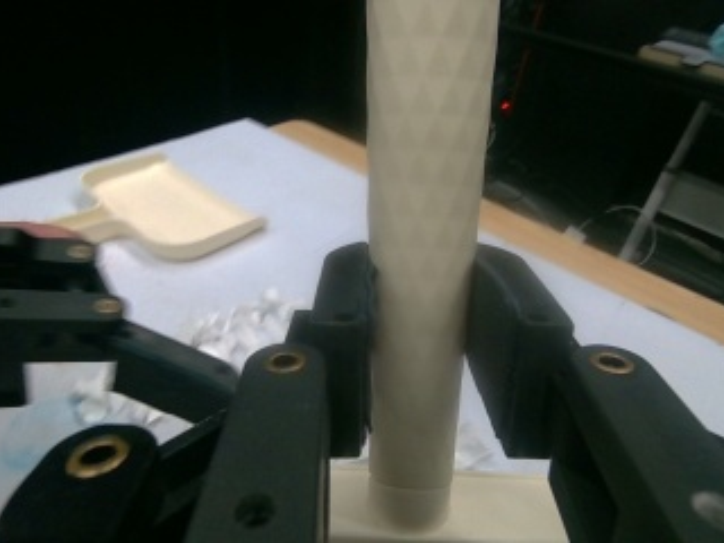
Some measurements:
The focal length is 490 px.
pixel [417, 200] depth from viewpoint = 8.5 centimetres
camera distance difference pixel [614, 252] vs pixel [460, 75] = 153.3 centimetres
farther object (pixel [612, 30] | pixel [589, 394]) = Pixel [612, 30]
